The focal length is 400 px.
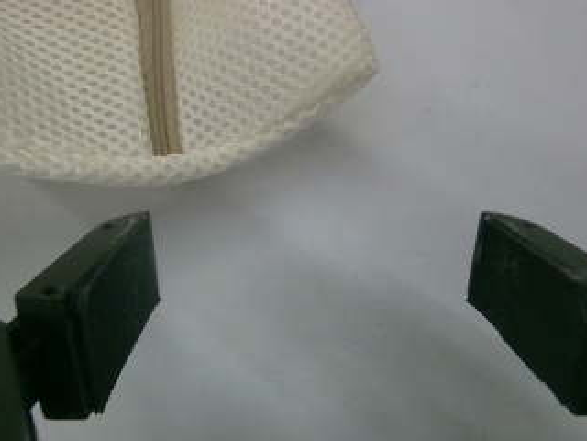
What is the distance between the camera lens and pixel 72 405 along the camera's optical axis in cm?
6.5

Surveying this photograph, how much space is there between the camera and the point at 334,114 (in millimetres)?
174

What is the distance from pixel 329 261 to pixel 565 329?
7.9 centimetres

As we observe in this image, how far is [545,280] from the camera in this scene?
0.245 feet

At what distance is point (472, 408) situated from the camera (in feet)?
0.369

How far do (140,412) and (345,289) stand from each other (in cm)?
7.7

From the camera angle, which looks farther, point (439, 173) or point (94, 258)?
point (439, 173)

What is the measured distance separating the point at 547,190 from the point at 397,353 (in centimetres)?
8.1

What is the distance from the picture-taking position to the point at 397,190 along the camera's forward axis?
5.98 inches

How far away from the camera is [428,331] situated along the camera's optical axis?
0.410 ft

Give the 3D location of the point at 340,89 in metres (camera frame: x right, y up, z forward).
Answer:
(0.016, 0.043, 0.132)

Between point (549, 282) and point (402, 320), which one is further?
point (402, 320)

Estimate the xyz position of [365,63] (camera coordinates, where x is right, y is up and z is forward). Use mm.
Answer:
(24, 52, 131)

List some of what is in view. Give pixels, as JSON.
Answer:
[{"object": "tan zipper", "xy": [158, 78]}]

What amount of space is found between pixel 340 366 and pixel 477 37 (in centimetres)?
16.1

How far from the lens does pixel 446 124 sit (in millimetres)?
163

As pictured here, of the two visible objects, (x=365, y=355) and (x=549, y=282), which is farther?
(x=365, y=355)

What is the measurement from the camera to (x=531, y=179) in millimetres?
146
